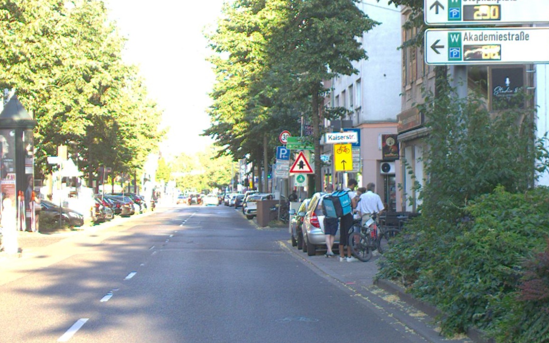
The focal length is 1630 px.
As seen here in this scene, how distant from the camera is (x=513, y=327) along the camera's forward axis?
50.6ft

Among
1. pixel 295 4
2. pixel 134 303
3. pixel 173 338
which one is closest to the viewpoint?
pixel 173 338

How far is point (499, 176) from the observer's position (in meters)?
20.0

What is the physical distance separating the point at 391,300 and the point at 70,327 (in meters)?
6.06

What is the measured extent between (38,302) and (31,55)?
19.4 m

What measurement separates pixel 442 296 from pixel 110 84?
45858mm

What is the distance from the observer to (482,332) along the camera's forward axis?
16.5 metres

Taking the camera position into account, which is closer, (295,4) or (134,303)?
(134,303)

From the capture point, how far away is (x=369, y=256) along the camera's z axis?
119 ft

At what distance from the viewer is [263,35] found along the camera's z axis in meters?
50.3

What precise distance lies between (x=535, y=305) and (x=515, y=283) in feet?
6.38

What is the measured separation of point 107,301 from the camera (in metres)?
22.2

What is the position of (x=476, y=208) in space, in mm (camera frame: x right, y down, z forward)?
(2513, 463, 20402)

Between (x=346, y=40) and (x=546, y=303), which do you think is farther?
(x=346, y=40)

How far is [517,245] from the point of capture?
657 inches

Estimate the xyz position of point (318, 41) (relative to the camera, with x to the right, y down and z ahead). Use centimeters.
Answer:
(134, -399, 5039)

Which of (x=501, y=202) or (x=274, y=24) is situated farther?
(x=274, y=24)

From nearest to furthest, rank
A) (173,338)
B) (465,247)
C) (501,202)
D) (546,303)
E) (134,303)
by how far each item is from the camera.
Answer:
(546,303) → (173,338) → (501,202) → (465,247) → (134,303)

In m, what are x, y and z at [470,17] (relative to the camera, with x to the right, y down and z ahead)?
(2.77, -2.15, 23.19)

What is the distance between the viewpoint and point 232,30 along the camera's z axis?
53068mm

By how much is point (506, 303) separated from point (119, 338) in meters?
3.90

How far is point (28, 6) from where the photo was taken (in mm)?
42325

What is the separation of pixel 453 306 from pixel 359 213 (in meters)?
17.1
